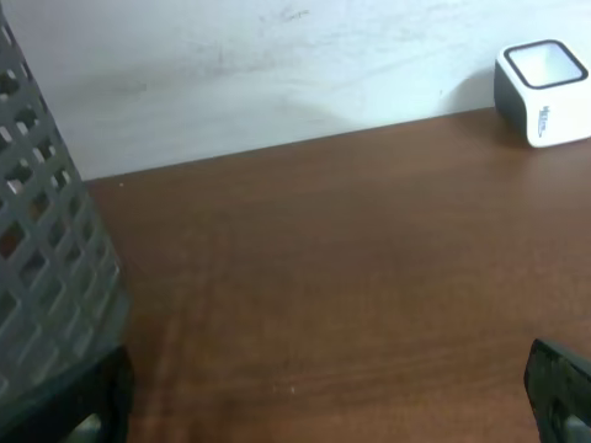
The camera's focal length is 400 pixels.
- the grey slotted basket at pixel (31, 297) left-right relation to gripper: left
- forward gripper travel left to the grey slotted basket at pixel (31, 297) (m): 0.132
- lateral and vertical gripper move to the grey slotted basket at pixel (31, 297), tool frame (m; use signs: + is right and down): (-0.189, 0.080)
